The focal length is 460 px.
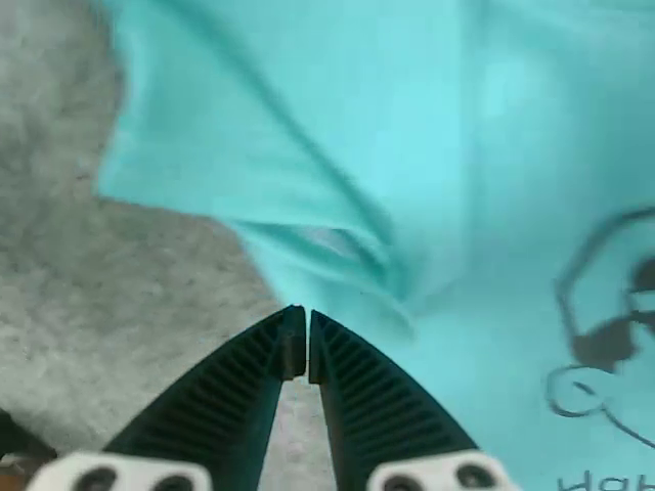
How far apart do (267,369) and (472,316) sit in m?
0.091

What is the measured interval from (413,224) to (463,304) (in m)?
0.038

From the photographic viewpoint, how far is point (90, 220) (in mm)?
156

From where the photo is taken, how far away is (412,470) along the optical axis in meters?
0.074

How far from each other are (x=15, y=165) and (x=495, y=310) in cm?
16.8

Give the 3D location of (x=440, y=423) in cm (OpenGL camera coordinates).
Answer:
(2.0, -3.4, -8.8)

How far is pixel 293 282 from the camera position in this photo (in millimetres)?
166

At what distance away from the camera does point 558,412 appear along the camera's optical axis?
0.631 ft

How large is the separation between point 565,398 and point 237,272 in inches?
5.51

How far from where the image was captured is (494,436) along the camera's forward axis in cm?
20.3

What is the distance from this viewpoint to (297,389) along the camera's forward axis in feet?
0.644

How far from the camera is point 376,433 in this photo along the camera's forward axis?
87mm

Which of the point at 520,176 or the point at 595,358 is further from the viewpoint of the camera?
the point at 595,358

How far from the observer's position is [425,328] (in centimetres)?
16.9

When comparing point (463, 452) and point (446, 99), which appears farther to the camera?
point (446, 99)

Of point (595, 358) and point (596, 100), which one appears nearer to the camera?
point (596, 100)

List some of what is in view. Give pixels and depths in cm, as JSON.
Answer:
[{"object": "teal shirt", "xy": [257, 123], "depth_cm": 13.5}]

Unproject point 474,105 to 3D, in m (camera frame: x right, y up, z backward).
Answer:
(0.038, 0.039, -0.129)
